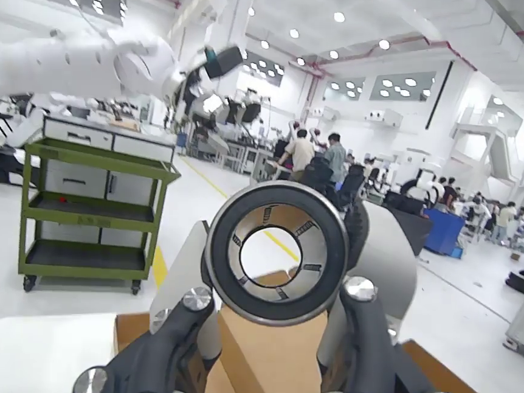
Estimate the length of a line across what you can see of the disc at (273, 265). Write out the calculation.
Real size ≈ 5.1 cm
Edges: (264, 323), (288, 182)
Apparent size = √((288 − 264)² + (323 − 182)²) = 143 px
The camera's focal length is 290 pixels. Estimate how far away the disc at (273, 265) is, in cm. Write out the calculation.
Distance = focal length × real size / apparent size = 290 × 5.1 / 143 = 10.3 cm
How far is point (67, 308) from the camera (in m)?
1.43
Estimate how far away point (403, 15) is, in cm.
441.3
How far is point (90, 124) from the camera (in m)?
1.55
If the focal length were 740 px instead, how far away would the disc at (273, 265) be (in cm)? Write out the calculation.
Distance = focal length × real size / apparent size = 740 × 5.1 / 143 = 26.4 cm
